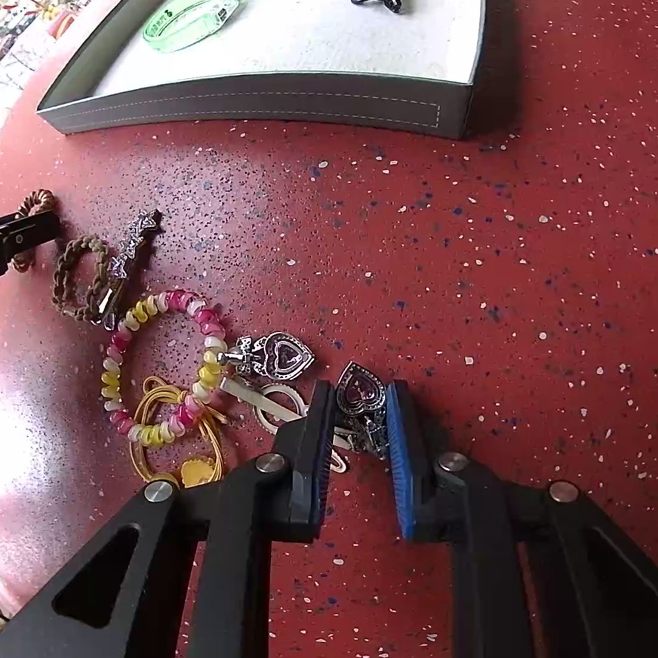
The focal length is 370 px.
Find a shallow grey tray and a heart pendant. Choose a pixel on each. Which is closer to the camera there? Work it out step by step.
Shallow grey tray: at (300, 53), depth ~ 17.2 cm
Heart pendant: at (359, 393), depth ~ 13.0 cm
Depths: 13.0 < 17.2
Answer: heart pendant
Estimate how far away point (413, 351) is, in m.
0.134
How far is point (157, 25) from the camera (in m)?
0.198
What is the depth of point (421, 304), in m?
0.138
